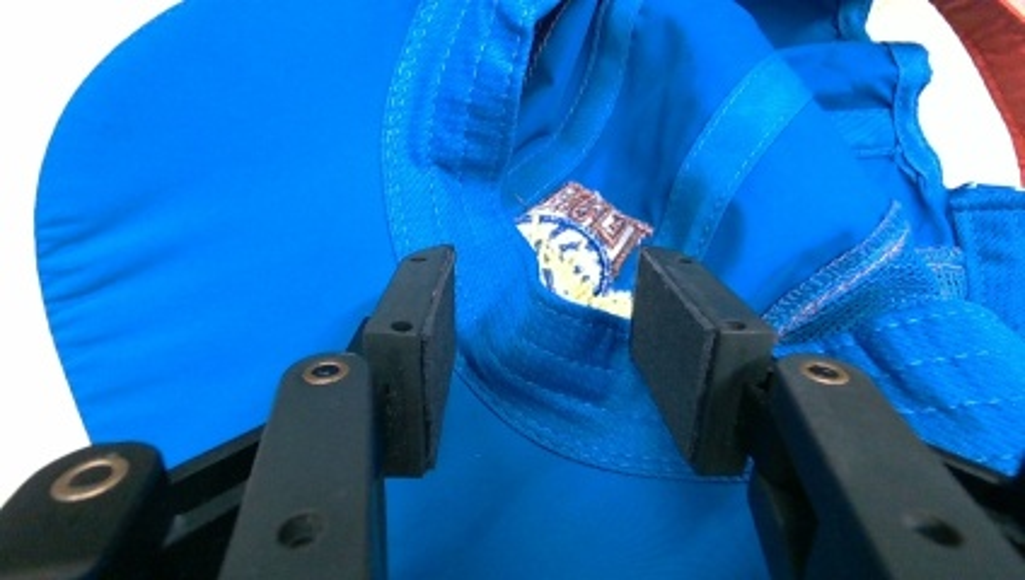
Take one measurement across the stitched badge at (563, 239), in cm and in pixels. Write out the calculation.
Physical span ≈ 2.7 cm
Edge pixels: (517, 226), (624, 258)
Span in the image = sqrt((624 - 517)^2 + (258 - 226)^2) = 112 px
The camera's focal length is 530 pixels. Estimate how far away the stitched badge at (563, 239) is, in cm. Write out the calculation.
Depth = focal length * physical span / span in the image = 530 * 2.7 / 112 = 12.8 cm
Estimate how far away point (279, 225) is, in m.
0.115
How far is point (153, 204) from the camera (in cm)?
10.4
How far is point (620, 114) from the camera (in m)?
0.136
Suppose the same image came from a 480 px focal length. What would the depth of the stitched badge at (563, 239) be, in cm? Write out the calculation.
Depth = focal length * physical span / span in the image = 480 * 2.7 / 112 = 11.6 cm
